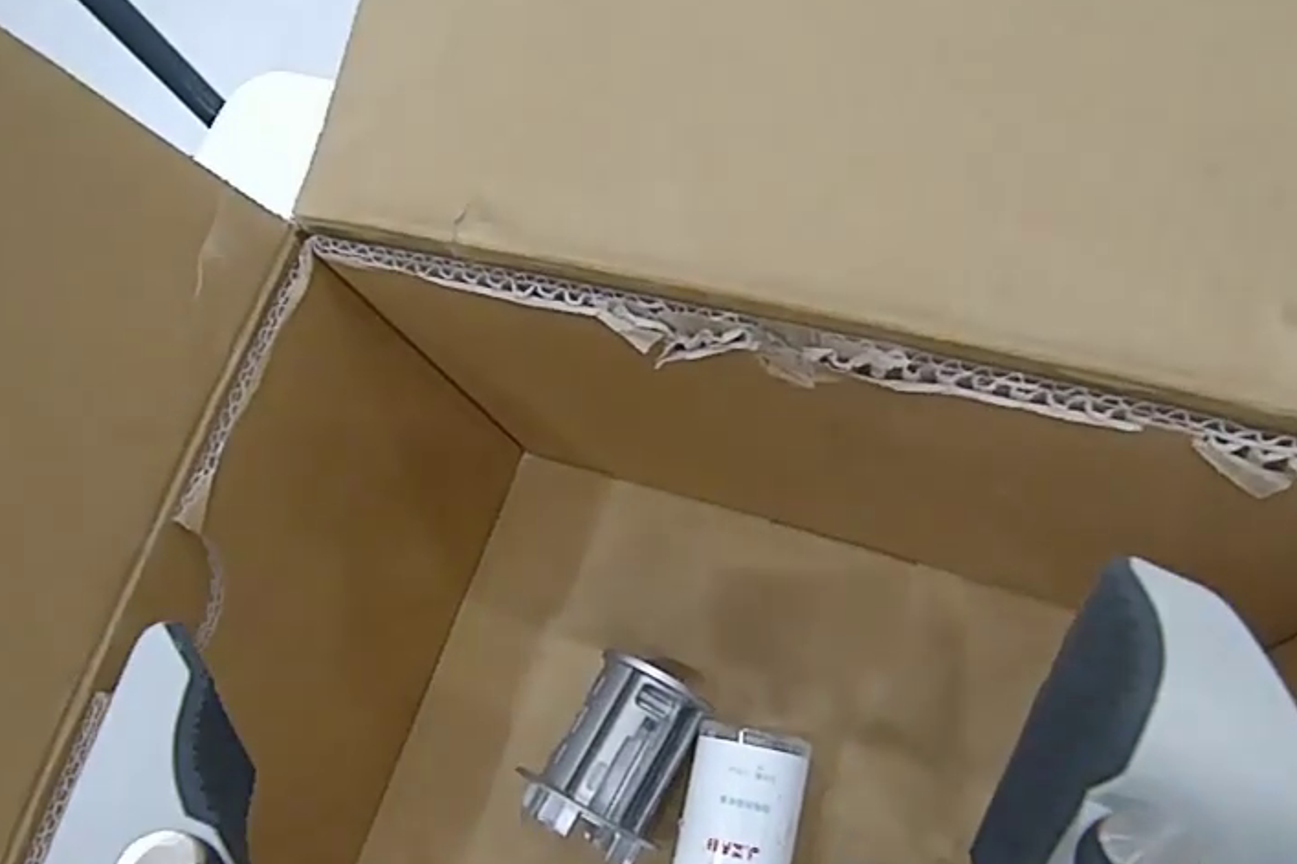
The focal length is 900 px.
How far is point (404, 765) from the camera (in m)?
0.355
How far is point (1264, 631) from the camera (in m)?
0.271
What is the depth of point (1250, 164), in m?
0.172
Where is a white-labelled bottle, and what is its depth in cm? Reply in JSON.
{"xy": [736, 846], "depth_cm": 27.4}
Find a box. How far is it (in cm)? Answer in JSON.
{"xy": [824, 228], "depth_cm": 19.8}
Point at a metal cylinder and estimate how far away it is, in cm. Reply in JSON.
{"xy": [630, 738], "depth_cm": 30.4}
